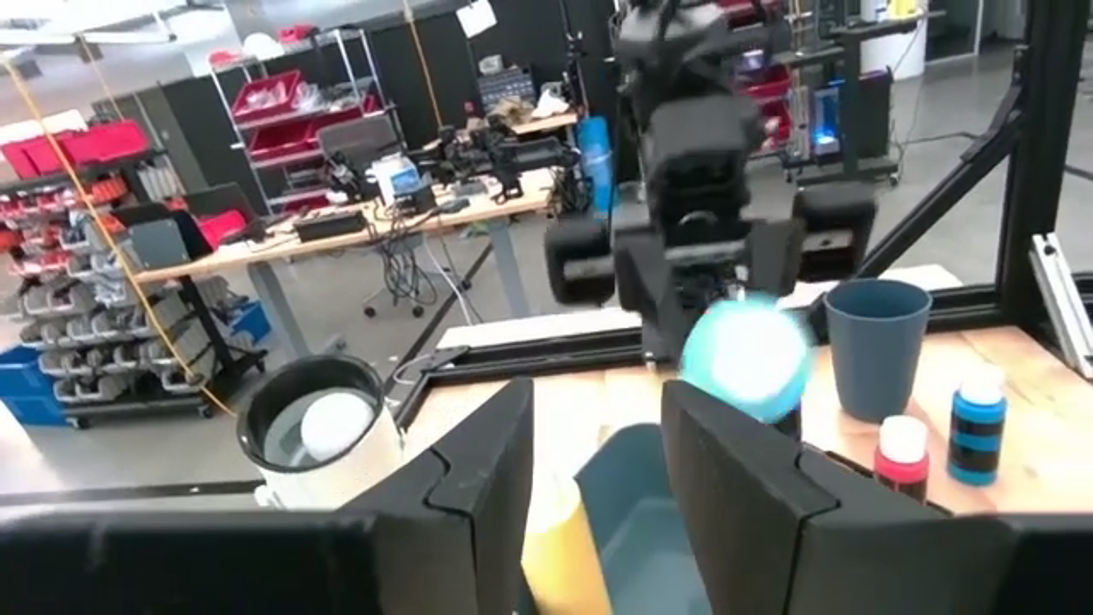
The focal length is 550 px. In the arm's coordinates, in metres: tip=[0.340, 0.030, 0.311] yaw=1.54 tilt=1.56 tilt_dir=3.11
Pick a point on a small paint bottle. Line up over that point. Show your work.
Small paint bottle: pixel (900, 455)
Where the gripper would land: below the image
Error right in the image ≈ 0.198 m
Error up in the image ≈ 0.232 m
Image right, in the arm's axes = (cos(yaw), sin(yaw)) = (cos(1.54), sin(1.54)) = (0.031, 1.000)
Image up, in the arm's axes = (-sin(yaw), cos(yaw)) = (-1.000, 0.031)
Move = error right × image right + error up × image up = 0.198 × (0.031, 1.000) + 0.232 × (-1.000, 0.031) = (-0.226, 0.205) m
Goal = tip + move = (0.340, 0.030) + (-0.226, 0.205) = (0.114, 0.235) m
Length of the move = √((-0.226)² + 0.205²) = 0.305 m
Lined up before the move (within 0.02 m)? 0.305 ≥ 0.02, so no
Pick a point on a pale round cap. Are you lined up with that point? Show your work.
Pale round cap: pixel (339, 417)
Where the gripper would land: below the image
Error right in the image ≈ -0.205 m
Error up in the image ≈ 0.277 m
Image right, in the arm's axes = (cos(yaw), sin(yaw)) = (cos(1.54), sin(1.54)) = (0.031, 1.000)
Image up, in the arm's axes = (-sin(yaw), cos(yaw)) = (-1.000, 0.031)
Move = error right × image right + error up × image up = -0.205 × (0.031, 1.000) + 0.277 × (-1.000, 0.031) = (-0.283, -0.196) m
Goal = tip + move = (0.340, 0.030) + (-0.283, -0.196) = (0.057, -0.166) m
Length of the move = √((-0.283)² + (-0.196)²) = 0.344 m
Lined up (within 0.02 m)? 0.344 ≥ 0.02, so no
